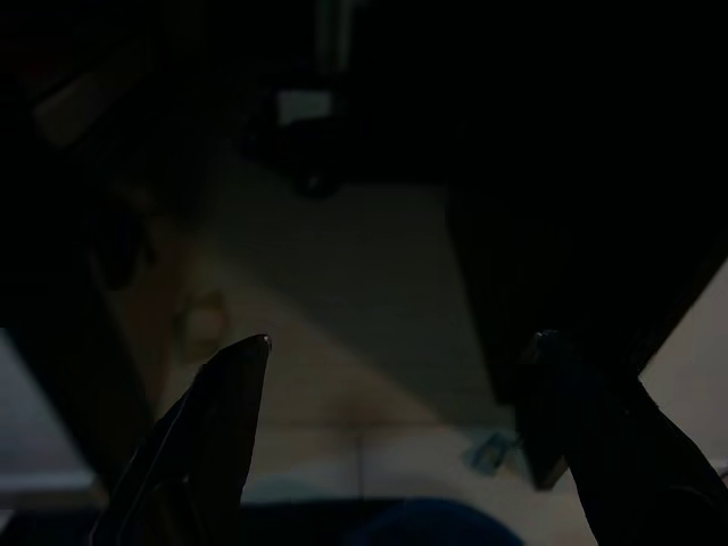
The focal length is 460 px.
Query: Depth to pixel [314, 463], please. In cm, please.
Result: about 85.7cm
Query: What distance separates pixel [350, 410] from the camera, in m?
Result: about 0.934m
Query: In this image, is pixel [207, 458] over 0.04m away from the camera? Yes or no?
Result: yes
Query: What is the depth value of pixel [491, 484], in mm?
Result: about 843mm
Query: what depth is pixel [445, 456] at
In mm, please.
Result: about 875mm
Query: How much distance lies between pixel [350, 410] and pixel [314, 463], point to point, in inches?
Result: about 5.0in
